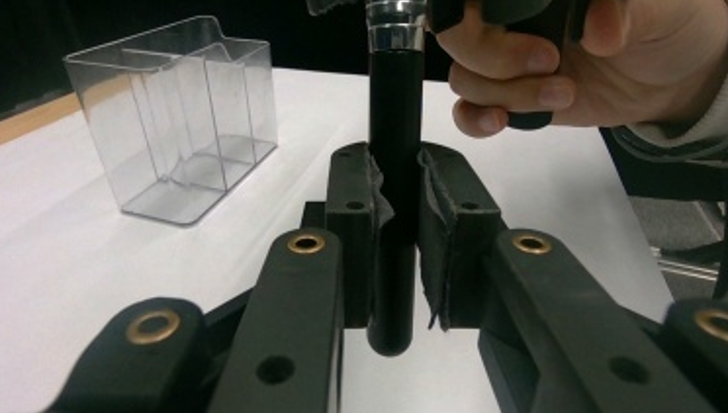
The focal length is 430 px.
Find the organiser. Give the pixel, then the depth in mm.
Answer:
(181,118), 242 mm

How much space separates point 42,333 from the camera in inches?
8.03

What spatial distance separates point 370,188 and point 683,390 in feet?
0.19

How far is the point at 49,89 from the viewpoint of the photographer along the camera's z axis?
223.1 centimetres

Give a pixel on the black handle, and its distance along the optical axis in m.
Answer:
(394, 159), 0.096 m

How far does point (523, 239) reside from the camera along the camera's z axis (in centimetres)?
7.6

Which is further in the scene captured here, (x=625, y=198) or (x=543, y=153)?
(x=543, y=153)

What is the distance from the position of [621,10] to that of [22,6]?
2704mm

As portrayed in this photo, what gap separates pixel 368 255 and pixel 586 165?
32.9cm

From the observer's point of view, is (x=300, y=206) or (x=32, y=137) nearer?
(x=300, y=206)

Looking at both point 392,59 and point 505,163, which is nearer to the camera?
point 392,59

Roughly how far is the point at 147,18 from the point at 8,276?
1060 millimetres

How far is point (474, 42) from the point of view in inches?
6.64

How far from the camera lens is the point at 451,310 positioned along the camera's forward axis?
8.4cm

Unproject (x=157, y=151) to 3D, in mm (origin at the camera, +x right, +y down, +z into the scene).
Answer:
(-122, -33, 251)

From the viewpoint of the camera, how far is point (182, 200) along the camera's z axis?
10.52 inches

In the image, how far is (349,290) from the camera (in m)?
0.08

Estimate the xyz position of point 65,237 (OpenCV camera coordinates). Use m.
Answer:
(-0.186, 0.019, 0.263)

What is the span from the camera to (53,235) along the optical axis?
0.26 m
